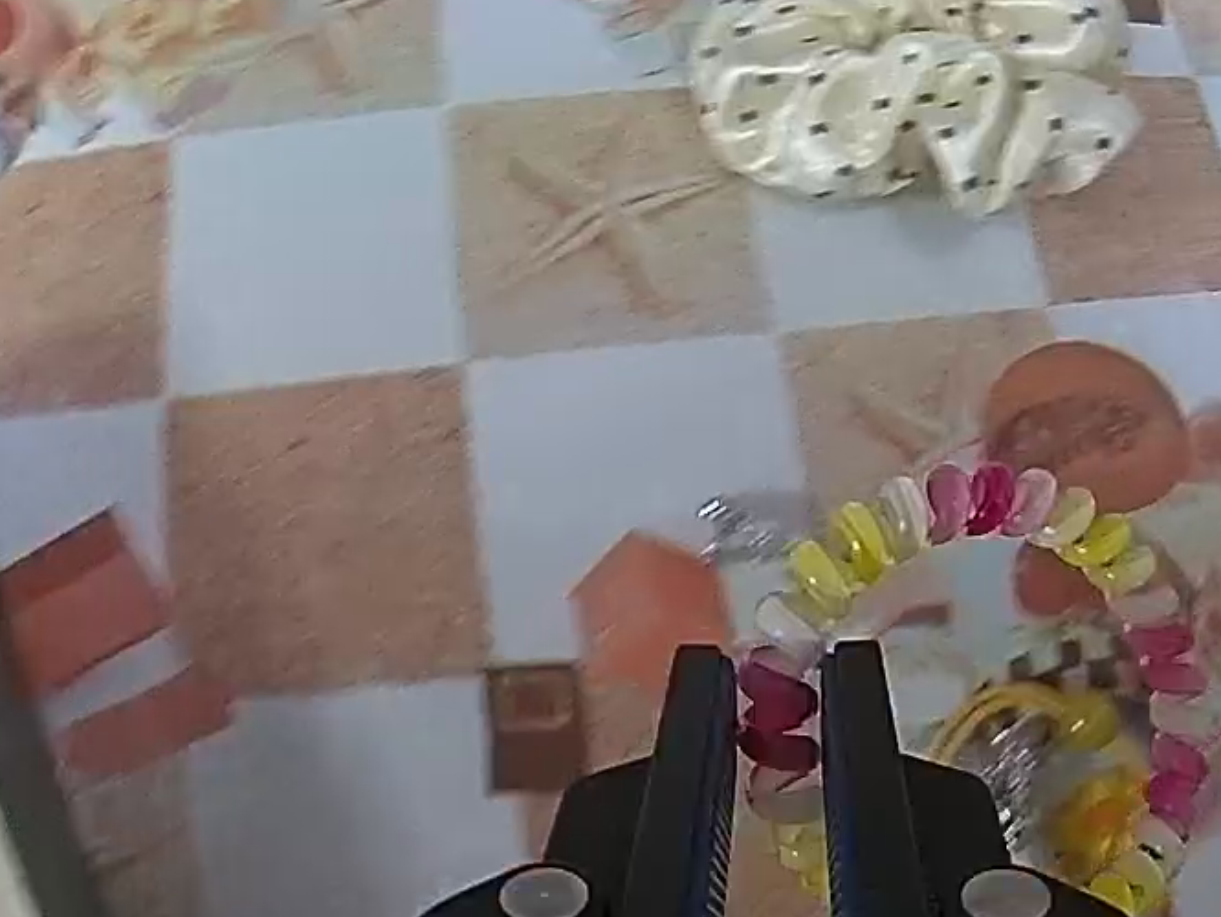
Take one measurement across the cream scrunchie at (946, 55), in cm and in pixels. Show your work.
Physical size ~ 9.7 cm
Edge pixels: (705, 133), (1122, 15)
Apparent size = sqrt((1122 - 705)**2 + (133 - 15)**2) = 433 px
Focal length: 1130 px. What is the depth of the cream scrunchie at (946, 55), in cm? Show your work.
Depth = focal length * physical size / apparent size = 1130 * 9.7 / 433 = 25.3 cm
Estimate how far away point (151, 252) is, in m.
0.224
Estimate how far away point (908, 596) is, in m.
0.233
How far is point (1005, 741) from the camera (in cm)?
22.3
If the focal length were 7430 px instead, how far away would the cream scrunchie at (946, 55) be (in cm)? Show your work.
Depth = focal length * physical size / apparent size = 7430 * 9.7 / 433 = 166.4 cm
